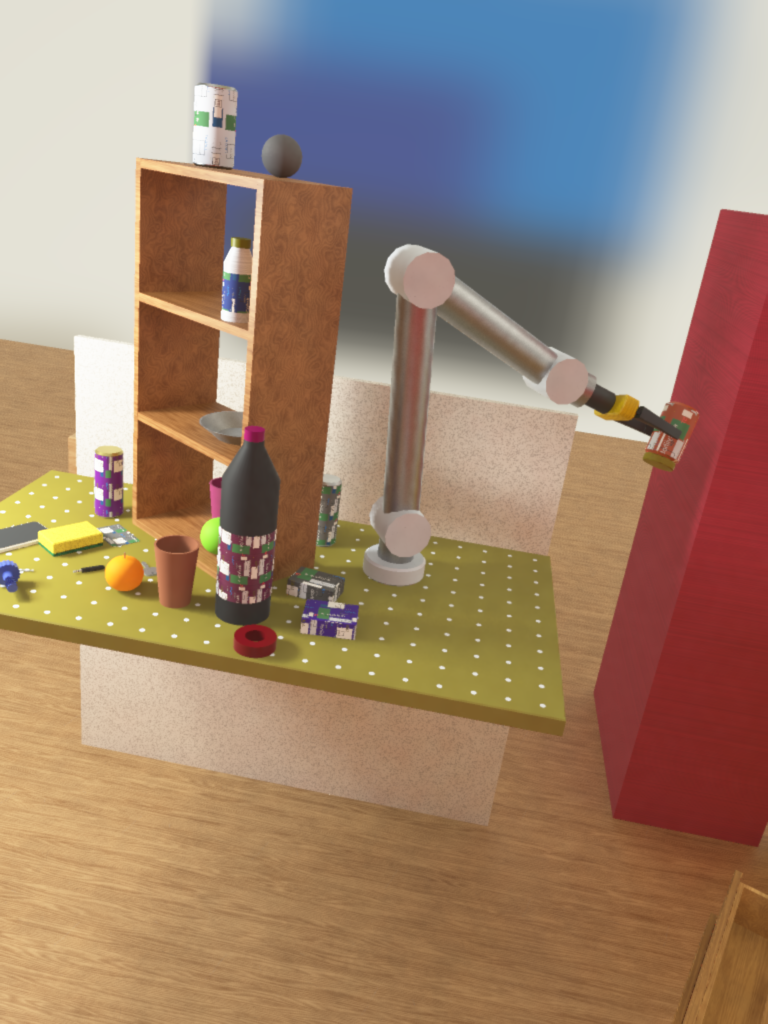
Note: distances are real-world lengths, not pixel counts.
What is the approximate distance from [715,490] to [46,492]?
1436 millimetres

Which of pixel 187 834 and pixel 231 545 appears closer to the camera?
pixel 231 545

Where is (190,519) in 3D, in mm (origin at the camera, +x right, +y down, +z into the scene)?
(-376, 15, 1627)

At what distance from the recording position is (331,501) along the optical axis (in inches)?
62.20

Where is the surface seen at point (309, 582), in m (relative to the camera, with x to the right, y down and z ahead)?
(-0.126, 0.119, 1.417)

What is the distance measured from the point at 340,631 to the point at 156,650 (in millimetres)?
280

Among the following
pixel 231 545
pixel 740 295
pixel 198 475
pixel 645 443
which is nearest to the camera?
pixel 231 545

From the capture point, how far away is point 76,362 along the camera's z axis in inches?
72.83

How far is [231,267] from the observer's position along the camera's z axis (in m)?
1.267

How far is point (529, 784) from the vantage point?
91.48 inches

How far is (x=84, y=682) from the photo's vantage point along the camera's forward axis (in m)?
2.171

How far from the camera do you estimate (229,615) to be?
131.3 centimetres

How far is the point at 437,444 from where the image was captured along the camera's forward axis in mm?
1799

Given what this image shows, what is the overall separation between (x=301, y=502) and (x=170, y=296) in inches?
16.49

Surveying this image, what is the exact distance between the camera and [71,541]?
1460 mm

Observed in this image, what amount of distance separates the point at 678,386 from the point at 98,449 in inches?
61.77

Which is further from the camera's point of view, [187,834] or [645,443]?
[645,443]

